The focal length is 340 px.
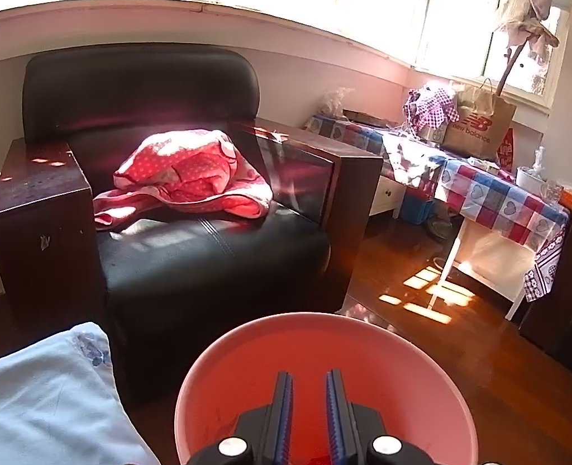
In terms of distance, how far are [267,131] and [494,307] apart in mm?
1186

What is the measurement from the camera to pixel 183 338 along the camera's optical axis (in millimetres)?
657

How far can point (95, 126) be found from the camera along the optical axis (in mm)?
853

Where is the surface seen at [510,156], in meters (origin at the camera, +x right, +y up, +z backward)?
(1.236, 0.488, -1.614)

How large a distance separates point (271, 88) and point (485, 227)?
110.8 centimetres

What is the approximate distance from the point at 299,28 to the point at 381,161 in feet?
2.851

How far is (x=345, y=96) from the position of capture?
1.808 m

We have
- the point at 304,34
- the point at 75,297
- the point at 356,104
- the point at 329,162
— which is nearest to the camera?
the point at 75,297

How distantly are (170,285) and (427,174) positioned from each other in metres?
1.156

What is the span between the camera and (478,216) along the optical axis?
1219mm

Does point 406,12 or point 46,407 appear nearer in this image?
point 46,407

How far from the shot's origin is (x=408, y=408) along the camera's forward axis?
0.916ft

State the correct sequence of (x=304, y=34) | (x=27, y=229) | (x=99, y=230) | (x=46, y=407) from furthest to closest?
(x=304, y=34) → (x=99, y=230) → (x=27, y=229) → (x=46, y=407)

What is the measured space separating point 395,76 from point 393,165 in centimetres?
89.8

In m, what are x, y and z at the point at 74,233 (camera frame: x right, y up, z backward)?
(-0.328, 0.012, -0.463)

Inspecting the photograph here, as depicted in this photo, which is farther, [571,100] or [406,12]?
[406,12]

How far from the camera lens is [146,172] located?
0.769 metres

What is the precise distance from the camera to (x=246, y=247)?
2.459ft

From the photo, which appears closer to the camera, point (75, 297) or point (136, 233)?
point (75, 297)

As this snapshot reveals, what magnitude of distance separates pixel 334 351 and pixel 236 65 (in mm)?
1101

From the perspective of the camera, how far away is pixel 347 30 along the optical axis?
1.631 metres

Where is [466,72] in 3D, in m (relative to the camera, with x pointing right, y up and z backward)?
(1.088, 1.060, -1.794)

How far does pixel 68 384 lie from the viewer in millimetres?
229
